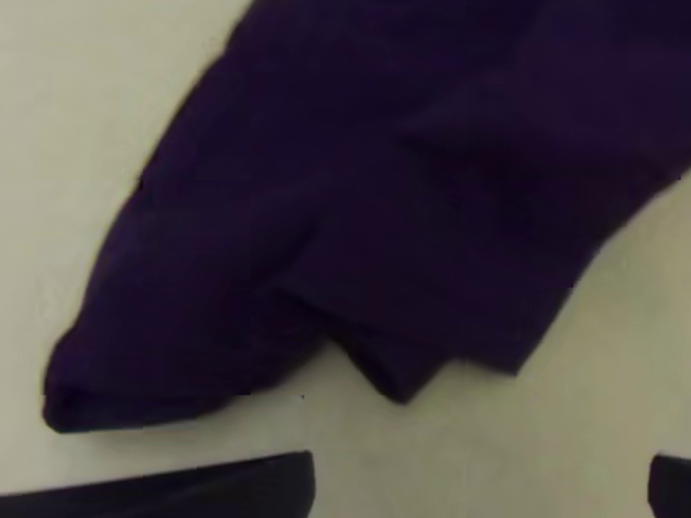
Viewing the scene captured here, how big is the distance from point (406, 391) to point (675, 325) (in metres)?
0.161

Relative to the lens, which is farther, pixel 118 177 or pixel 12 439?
pixel 118 177

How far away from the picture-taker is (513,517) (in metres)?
0.224

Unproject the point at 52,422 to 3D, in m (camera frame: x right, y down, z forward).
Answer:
(-0.112, 0.056, 0.190)

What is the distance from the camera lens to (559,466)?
0.775 ft

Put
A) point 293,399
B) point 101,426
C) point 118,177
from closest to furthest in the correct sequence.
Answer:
point 101,426 < point 293,399 < point 118,177

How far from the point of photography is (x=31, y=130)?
0.844 feet

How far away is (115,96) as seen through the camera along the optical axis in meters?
0.271

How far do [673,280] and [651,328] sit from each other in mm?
38

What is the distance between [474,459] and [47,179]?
0.234m

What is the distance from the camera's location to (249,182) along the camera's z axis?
0.779ft

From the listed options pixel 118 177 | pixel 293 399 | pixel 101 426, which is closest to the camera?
pixel 101 426

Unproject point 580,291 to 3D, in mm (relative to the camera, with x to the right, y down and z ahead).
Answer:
(117, 15, 274)

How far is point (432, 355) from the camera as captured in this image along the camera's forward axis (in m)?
0.233

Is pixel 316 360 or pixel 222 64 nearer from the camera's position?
pixel 316 360

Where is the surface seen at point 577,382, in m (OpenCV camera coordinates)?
(0.109, 0.058, 0.254)

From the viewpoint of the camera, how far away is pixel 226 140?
0.816 ft

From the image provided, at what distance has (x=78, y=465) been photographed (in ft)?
0.672

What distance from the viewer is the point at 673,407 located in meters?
0.257

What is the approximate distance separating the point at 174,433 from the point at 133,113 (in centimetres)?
15.2

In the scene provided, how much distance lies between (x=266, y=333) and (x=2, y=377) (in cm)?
11.9

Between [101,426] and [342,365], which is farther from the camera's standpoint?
[342,365]

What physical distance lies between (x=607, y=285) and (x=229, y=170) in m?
0.195
